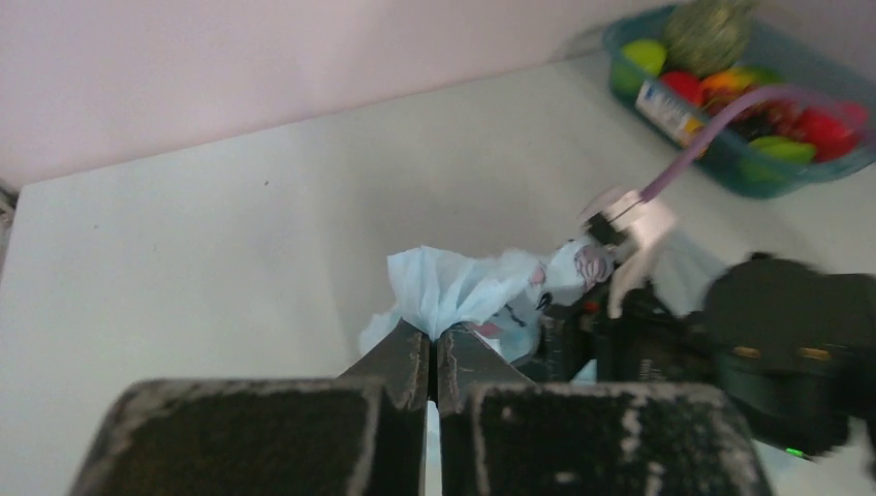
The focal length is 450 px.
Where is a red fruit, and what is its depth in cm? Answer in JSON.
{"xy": [683, 82], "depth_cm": 60.7}
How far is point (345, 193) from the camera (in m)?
0.576
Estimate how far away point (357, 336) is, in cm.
46.2
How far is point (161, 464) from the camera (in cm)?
3.0
